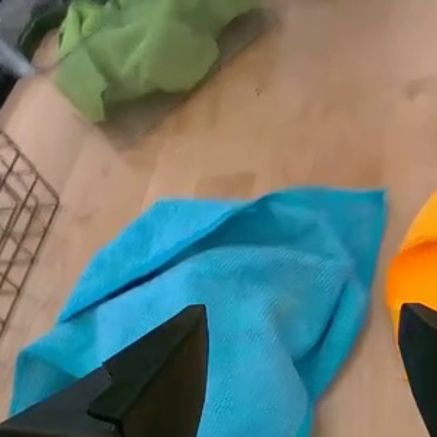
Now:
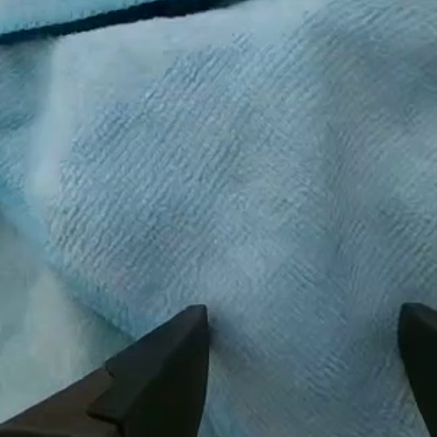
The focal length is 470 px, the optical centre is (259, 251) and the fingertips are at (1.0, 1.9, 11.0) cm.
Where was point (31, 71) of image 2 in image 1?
[89, 323]
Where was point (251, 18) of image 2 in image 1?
[165, 279]
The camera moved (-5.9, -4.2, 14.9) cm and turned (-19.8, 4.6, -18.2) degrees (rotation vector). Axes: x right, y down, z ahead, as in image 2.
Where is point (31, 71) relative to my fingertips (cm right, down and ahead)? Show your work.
Same point in image 1: (89, 323)
Lens distortion: small, but the point shifts too little to triangulate reliably
Estimated depth ≈ 12.2 cm
Right of the camera = (x − centre x) × depth / focal length = (31 − 259) × 12.2 / 470 = -5.9 cm
Down from the camera = (y − centre y) × depth / focal length = (71 − 251) × 12.2 / 470 = -4.7 cm
From the fingertips = (right, down, depth) − fingertips = (-5.9, -4.7, 12.2) − (1.0, 1.9, 11.0) = (-6.9, -6.6, 1.2) cm
Is that point where the fingertips would close? no
